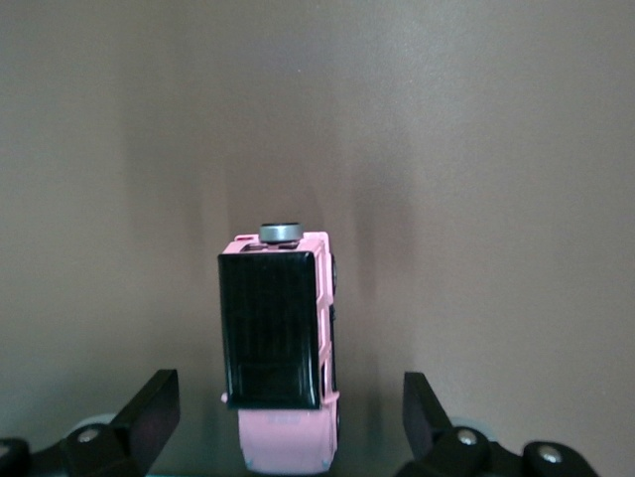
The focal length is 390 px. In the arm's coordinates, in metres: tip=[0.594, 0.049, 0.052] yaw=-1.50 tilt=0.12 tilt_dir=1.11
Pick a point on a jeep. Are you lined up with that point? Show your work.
Jeep: pixel (280, 348)
Where the gripper would land: (294, 380)
Gap right in the picture ≈ -0.002 m
Gap up in the picture ≈ 0.021 m
Picture right, in the arm's axes = (cos(yaw), sin(yaw)) = (cos(-1.50), sin(-1.50)) = (0.071, -0.997)
Picture up, in the arm's axes = (-sin(yaw), cos(yaw)) = (0.997, 0.071)
Move = gap right * picture right + gap up * picture up = -0.002 * (0.071, -0.997) + 0.021 * (0.997, 0.071) = (0.021, 0.003) m
Goal = tip + move = (0.594, 0.049) + (0.021, 0.003) = (0.615, 0.052) m
Distance to move = sqrt(0.021^2 + 0.003^2) = 0.021 m
Lined up (within 0.02 m)? 0.021 >= 0.02, so no
